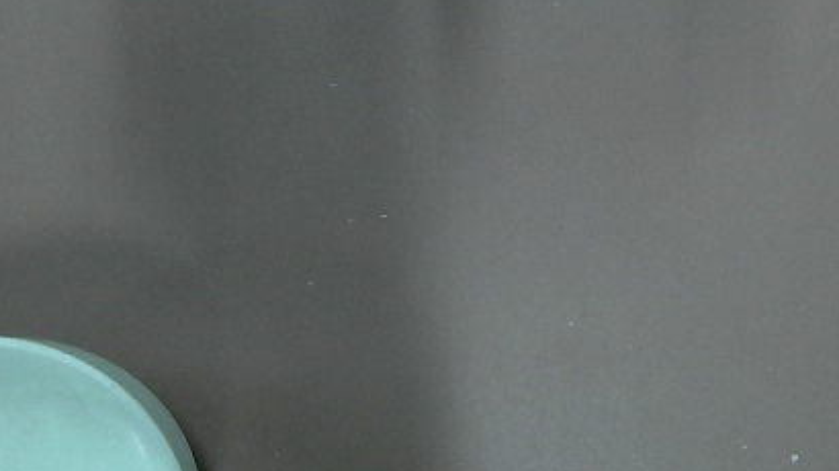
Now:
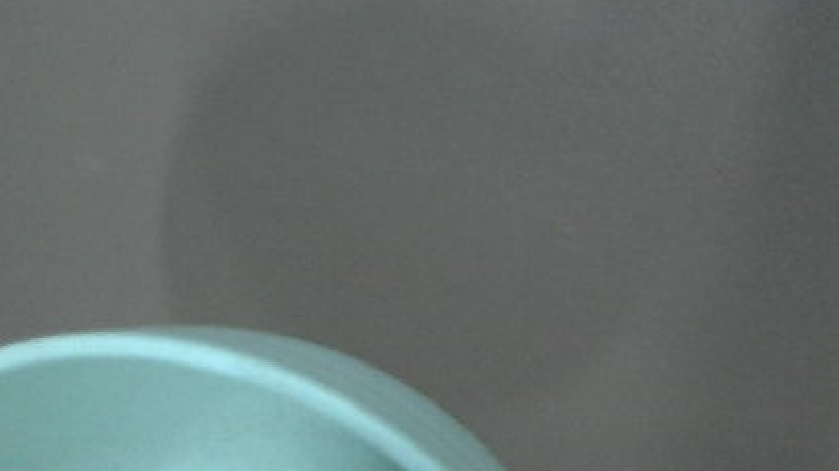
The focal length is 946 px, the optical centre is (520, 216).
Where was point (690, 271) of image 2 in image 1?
[88, 219]
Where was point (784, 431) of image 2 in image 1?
[165, 304]
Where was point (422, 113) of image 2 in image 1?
out of view
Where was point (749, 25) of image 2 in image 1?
[89, 64]
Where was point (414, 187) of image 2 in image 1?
out of view
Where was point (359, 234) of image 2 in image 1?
out of view
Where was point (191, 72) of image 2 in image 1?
out of view
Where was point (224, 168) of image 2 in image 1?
out of view
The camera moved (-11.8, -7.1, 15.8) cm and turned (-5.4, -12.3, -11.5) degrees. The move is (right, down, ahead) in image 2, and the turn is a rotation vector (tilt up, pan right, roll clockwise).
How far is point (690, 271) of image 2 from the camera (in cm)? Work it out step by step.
Same point in image 1: (88, 219)
Lens distortion: small
Corrected for the turn = (88, 219) rotated by (5.4, 12.3, 11.5) degrees = (327, 71)
Disparity in x = 327 - 690 = -363 px
Pixels from centre = 327 - 520 = -193 px
Depth = (focal length * move right - pixels from centre * move ahead) / disparity = (946 * (-11.8) - (-193) * 15.8) / (-363) = (-11162.8 - (-3049.4)) / (-363) = -8113.4 / (-363) = 22.4 cm
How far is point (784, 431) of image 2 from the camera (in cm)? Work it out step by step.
Same point in image 1: (165, 304)
Lens distortion: small
Corrected for the turn = (165, 304) rotated by (5.4, 12.3, 11.5) degrees = (381, 164)
Disparity in x = 381 - 784 = -403 px
Pixels from centre = 381 - 520 = -139 px
Depth = (focal length * move right - pixels from centre * move ahead) / disparity = (946 * (-11.8) - (-139) * 15.8) / (-403) = (-11162.8 - (-2196.2)) / (-403) = -8966.6 / (-403) = 22.2 cm
